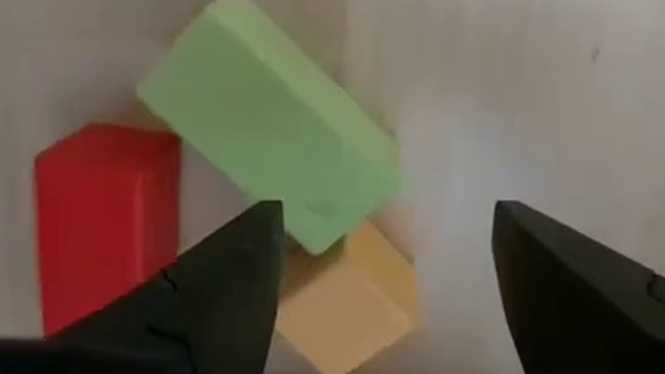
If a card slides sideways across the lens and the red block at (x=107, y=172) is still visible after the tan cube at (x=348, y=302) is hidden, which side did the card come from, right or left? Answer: right
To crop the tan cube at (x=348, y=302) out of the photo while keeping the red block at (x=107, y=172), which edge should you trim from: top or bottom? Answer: bottom
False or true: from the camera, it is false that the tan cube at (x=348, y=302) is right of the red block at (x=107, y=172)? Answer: false
